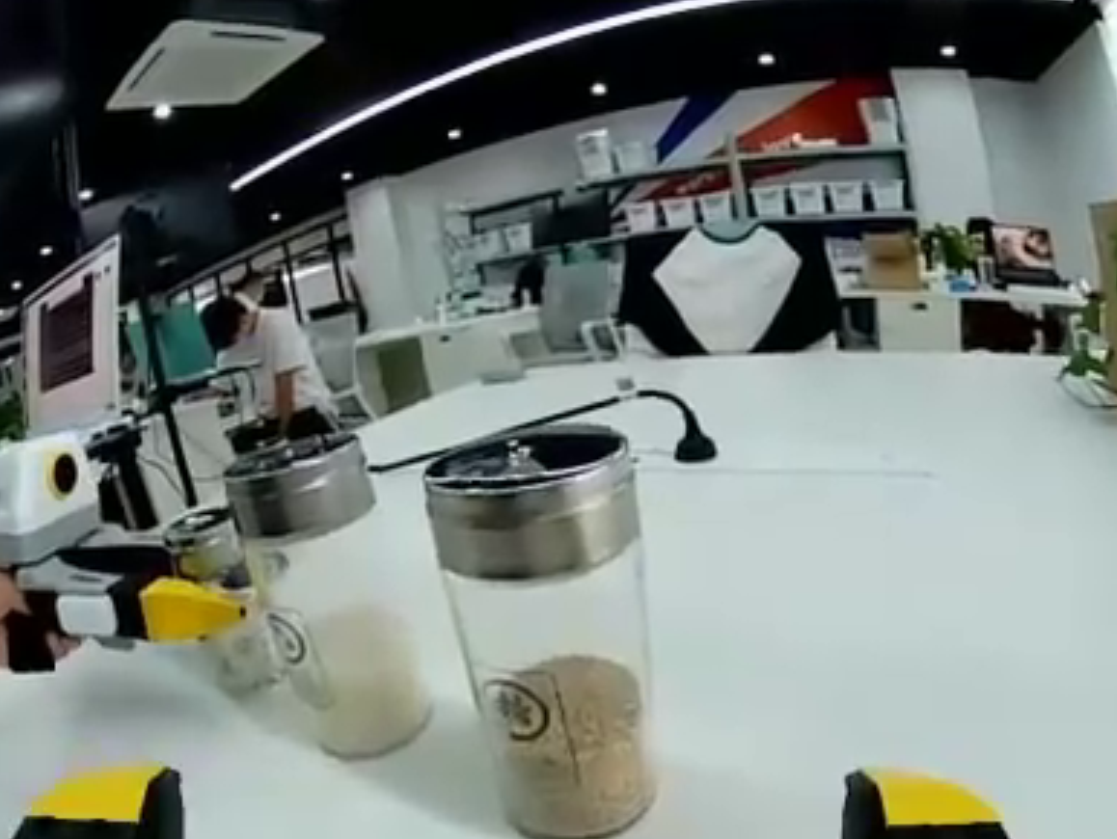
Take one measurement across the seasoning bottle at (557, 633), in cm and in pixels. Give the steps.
True size ≈ 4.7 cm
Edges: (465, 647), (642, 622)
Apparent size = √((642 − 465)² + (647 − 622)²) = 179 px
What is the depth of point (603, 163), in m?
4.57
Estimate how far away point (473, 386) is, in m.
1.08
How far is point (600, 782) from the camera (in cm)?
16.3
